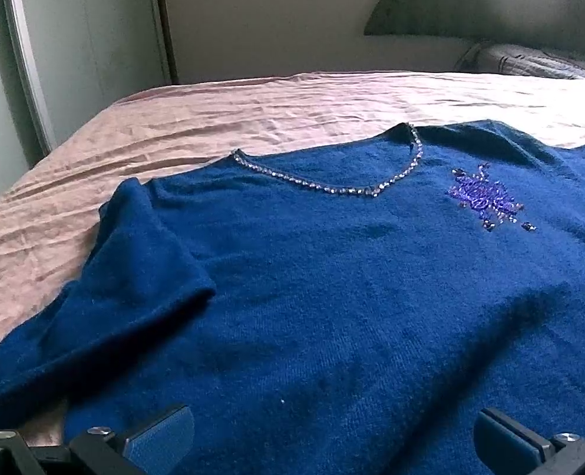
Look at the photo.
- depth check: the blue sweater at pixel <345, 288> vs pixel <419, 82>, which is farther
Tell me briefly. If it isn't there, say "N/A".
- pixel <419, 82>
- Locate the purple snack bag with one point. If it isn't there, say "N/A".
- N/A
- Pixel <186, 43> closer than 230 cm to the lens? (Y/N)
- Y
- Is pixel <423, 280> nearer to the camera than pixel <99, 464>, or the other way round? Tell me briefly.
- Pixel <99, 464>, by the look of it.
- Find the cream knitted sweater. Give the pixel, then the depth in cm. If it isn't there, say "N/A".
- N/A
